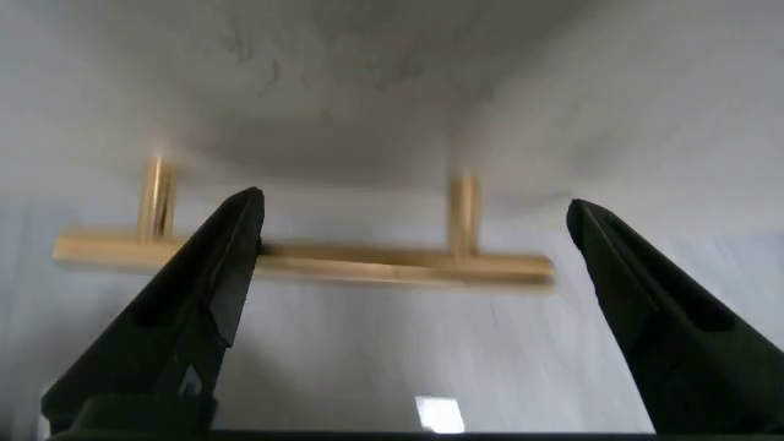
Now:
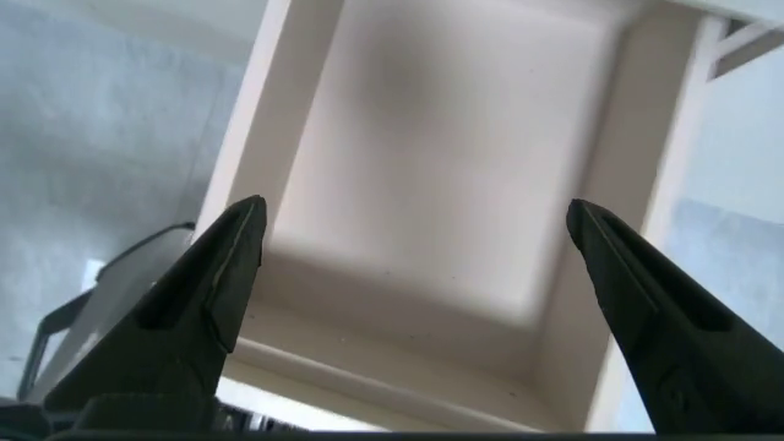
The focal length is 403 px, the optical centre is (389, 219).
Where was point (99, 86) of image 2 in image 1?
out of view
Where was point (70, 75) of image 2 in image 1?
out of view
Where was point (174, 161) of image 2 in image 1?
out of view
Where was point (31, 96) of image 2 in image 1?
out of view
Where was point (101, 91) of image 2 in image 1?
out of view
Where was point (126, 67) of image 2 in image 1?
out of view
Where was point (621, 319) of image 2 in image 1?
on the gripper
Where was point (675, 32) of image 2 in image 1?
out of view
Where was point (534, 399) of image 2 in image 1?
out of view
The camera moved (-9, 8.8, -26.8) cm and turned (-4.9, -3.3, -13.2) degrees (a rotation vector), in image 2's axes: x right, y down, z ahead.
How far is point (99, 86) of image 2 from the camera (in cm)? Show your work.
In image 1: out of view, so can't triangulate
Estimated depth ≈ 84.3 cm
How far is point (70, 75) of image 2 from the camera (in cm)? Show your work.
In image 1: out of view, so can't triangulate
Estimated depth ≈ 84.7 cm
